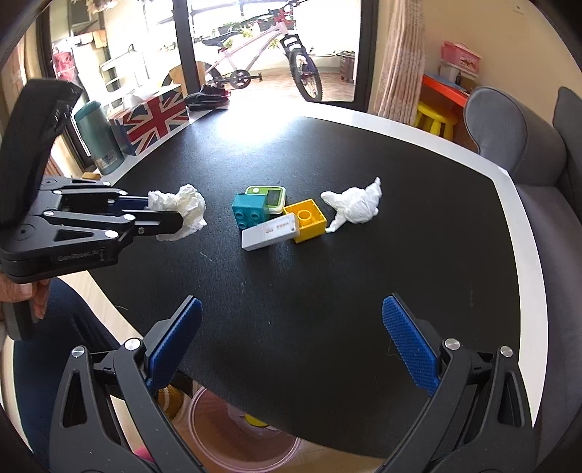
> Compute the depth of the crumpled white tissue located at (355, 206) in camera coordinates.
20.9 cm
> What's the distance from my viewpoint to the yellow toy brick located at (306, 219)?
20.6 cm
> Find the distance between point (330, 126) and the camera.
37.5 cm
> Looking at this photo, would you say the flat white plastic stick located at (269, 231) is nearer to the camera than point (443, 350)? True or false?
false
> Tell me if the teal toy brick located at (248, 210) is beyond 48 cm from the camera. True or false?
false
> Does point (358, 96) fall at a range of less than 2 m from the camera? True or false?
true
